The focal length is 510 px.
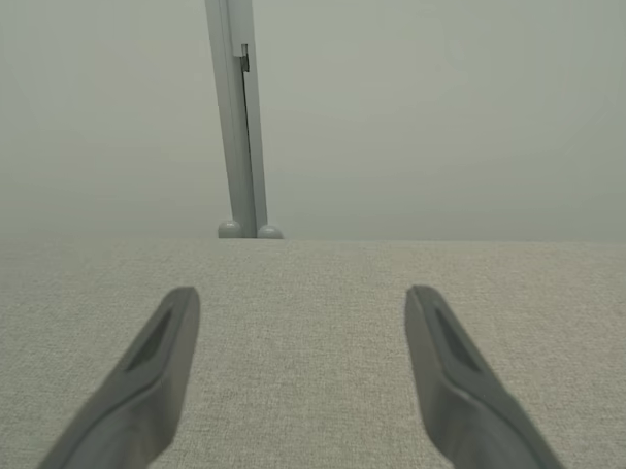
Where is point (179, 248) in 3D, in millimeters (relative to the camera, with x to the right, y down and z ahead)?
(-124, 14, 469)

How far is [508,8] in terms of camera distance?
0.635m

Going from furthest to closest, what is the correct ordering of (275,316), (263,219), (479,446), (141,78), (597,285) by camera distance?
(263,219), (141,78), (597,285), (275,316), (479,446)

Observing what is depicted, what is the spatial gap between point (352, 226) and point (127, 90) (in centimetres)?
38.8

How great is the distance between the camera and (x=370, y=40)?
0.667 meters

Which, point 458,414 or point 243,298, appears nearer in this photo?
point 458,414

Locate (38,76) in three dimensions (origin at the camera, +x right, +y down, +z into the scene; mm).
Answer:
(-403, -232, 736)

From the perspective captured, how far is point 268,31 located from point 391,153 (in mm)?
233

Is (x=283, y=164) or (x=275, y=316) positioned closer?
(x=275, y=316)

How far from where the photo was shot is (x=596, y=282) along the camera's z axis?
408mm

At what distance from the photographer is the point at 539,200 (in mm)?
743

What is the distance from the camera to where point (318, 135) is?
0.731 metres

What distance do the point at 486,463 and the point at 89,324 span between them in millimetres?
334

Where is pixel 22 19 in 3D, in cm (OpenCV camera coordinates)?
(-40.7, -30.2, 70.1)

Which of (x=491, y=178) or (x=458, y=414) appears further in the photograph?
(x=491, y=178)

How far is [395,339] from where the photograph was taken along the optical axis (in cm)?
33.3

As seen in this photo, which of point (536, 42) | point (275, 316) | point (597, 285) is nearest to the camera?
point (275, 316)

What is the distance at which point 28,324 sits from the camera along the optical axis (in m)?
0.350

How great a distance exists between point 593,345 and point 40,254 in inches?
18.23

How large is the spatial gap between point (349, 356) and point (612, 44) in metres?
0.566

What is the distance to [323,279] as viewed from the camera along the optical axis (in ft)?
1.337

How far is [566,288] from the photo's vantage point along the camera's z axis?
0.400 metres

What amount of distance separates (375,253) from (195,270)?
159mm
